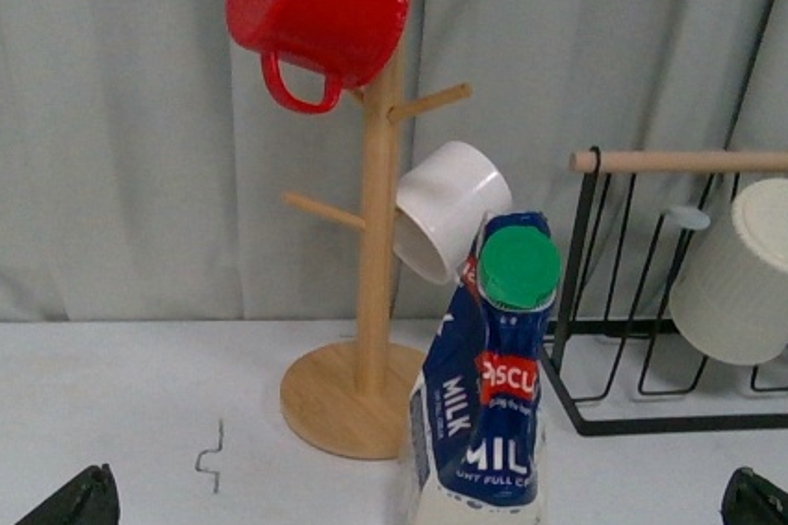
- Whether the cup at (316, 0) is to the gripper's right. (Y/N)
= N.
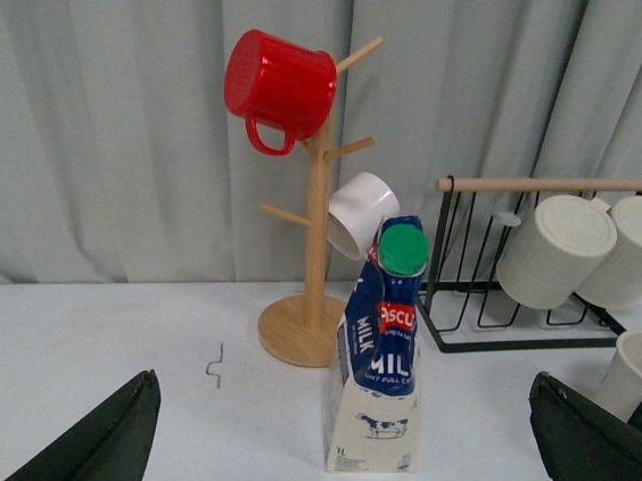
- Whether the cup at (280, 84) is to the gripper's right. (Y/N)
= N.
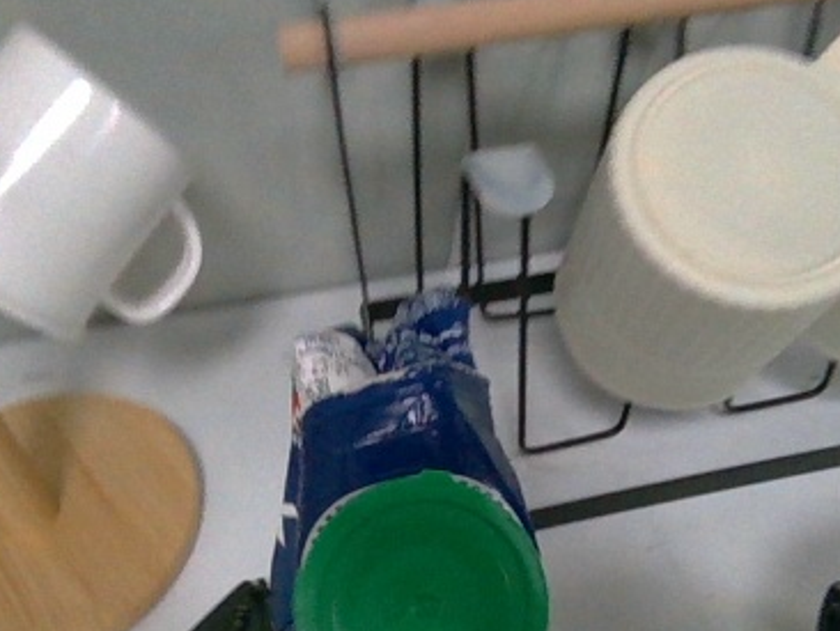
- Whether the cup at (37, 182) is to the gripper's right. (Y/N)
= N.
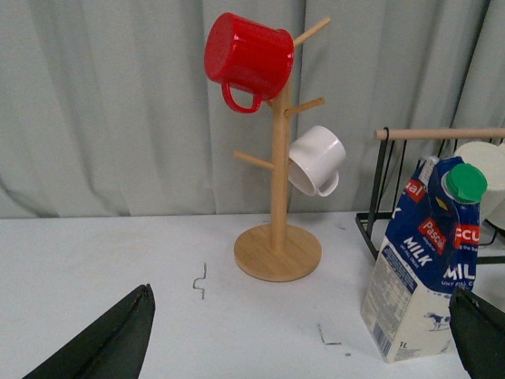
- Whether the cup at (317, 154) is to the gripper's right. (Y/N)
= Y.
